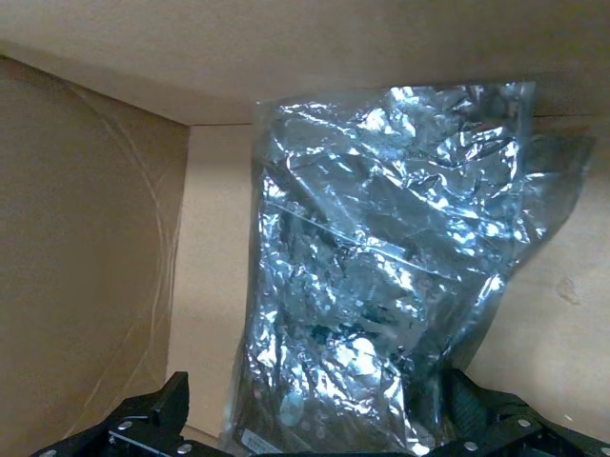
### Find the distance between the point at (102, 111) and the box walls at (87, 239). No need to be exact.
79 millimetres

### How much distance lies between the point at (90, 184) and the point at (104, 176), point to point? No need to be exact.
11 millimetres

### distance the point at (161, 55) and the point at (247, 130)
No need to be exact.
102 millimetres

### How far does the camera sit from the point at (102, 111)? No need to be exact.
226 millimetres

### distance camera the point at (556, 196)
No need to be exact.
187 millimetres

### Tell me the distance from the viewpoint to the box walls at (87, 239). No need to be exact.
229 millimetres

